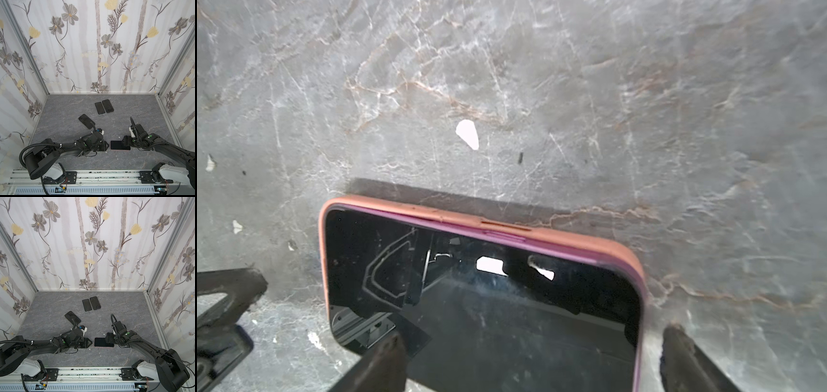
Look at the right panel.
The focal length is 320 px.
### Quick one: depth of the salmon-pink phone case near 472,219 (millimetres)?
139

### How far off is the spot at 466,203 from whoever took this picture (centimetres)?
14.2

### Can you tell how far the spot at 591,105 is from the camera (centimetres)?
11.1

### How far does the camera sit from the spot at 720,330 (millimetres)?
109

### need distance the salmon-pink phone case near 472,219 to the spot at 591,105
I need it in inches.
2.6

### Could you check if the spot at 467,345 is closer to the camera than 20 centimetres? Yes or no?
Yes

